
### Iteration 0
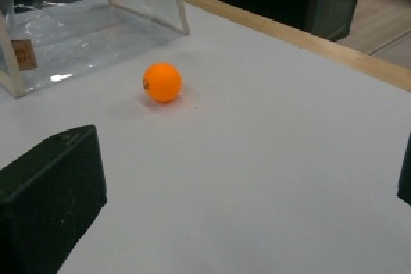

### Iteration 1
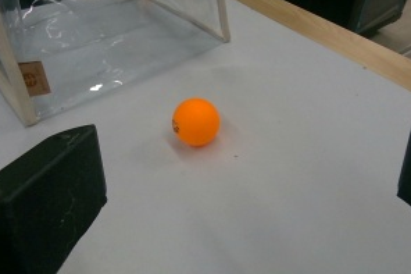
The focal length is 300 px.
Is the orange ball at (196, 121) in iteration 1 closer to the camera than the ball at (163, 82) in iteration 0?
Yes
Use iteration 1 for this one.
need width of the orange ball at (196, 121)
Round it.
Approx. 0.04 metres
